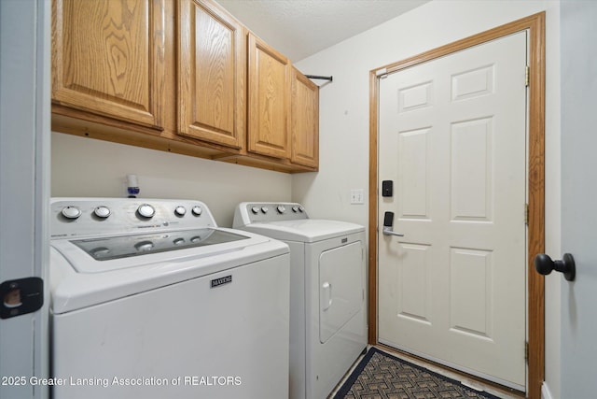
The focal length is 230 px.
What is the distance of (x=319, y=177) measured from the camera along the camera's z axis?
2.17 m

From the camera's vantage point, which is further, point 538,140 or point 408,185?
point 408,185

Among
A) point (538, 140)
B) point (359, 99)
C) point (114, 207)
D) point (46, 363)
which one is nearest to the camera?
point (46, 363)

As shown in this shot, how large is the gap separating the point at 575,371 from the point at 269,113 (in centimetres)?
175

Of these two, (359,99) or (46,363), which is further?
(359,99)

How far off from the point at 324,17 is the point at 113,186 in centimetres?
189

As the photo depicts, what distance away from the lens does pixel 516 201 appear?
1.35 meters

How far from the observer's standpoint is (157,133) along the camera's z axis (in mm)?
1109

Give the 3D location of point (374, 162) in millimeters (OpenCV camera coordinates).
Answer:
(621, -305, 1842)

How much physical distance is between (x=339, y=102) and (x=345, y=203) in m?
0.92

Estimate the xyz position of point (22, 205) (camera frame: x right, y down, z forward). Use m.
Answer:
(-0.48, 0.01, 0.39)

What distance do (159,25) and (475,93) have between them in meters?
1.86

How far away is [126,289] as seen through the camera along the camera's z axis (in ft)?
1.79

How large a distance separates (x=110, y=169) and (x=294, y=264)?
3.69ft

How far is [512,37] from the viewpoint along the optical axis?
136 cm

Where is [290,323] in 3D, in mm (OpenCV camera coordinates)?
(-43, 674, 1225)

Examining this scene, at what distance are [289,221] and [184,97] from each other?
42.2 inches

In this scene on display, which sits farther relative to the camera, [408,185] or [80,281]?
[408,185]

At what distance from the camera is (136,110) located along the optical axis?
1.02 meters

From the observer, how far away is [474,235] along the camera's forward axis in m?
1.47

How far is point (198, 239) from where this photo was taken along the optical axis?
1.02 meters

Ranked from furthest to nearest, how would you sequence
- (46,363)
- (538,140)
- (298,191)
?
(298,191) → (538,140) → (46,363)

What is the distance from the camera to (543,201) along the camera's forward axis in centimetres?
126
